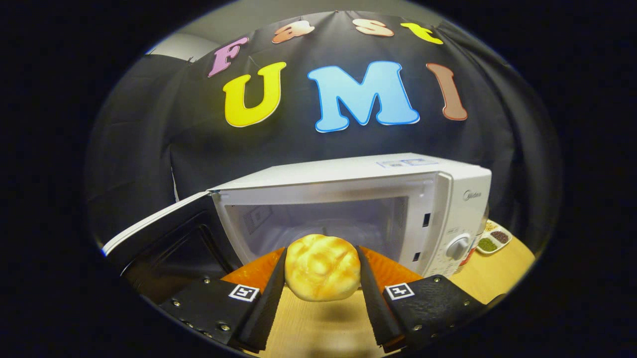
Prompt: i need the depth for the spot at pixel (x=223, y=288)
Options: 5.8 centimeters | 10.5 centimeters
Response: 5.8 centimeters

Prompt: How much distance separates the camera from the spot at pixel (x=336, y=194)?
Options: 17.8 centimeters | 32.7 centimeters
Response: 17.8 centimeters

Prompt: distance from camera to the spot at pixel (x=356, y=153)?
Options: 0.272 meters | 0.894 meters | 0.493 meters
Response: 0.493 meters

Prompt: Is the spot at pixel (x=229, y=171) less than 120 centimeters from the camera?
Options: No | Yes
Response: Yes

